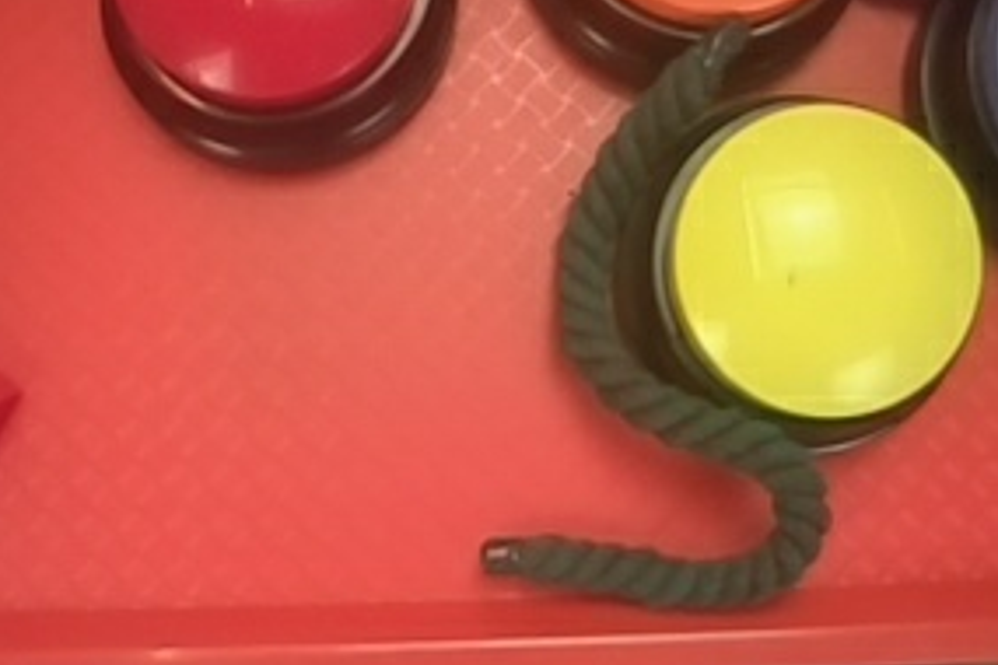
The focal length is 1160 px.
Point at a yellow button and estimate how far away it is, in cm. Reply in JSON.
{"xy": [821, 246], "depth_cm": 25.7}
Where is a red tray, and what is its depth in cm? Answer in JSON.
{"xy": [299, 386], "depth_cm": 28.9}
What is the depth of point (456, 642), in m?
0.278
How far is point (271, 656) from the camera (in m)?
0.277
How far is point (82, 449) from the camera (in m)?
0.288
